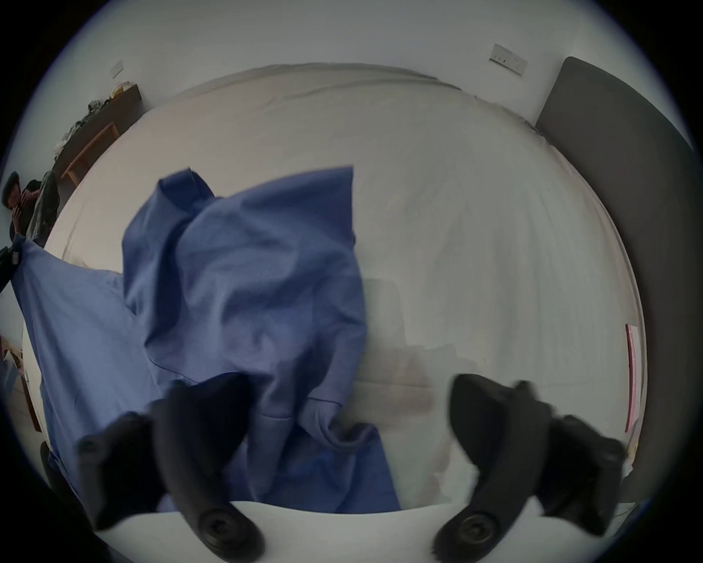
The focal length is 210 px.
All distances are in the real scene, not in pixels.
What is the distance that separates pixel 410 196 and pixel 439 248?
0.058m

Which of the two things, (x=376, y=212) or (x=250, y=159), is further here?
(x=250, y=159)

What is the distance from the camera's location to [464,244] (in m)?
0.156

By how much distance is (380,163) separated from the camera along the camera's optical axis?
19.4cm

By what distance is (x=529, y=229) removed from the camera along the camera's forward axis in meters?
0.178

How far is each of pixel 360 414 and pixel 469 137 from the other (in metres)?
0.414

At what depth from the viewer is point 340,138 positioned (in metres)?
0.213

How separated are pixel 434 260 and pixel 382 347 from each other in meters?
0.076

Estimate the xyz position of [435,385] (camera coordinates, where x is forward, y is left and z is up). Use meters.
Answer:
(0.110, -0.051, -0.063)

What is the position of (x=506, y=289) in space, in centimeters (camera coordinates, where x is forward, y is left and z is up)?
(14.2, -12.9, -0.7)

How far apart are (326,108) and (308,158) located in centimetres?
16.9

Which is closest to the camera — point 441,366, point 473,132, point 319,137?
point 441,366

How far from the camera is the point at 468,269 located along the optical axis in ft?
0.480

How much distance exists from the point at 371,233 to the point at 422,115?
1.018 feet

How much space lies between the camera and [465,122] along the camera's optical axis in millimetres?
302

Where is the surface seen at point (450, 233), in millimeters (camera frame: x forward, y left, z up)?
(160, -83, 41)

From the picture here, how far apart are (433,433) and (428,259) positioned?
118mm

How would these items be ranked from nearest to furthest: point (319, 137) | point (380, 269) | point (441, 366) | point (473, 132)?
1. point (441, 366)
2. point (380, 269)
3. point (319, 137)
4. point (473, 132)

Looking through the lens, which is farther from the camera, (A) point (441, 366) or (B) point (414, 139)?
(B) point (414, 139)

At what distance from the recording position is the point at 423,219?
16.4 centimetres

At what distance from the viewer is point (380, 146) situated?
0.689 feet

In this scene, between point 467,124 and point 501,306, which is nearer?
point 501,306

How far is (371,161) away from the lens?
194mm
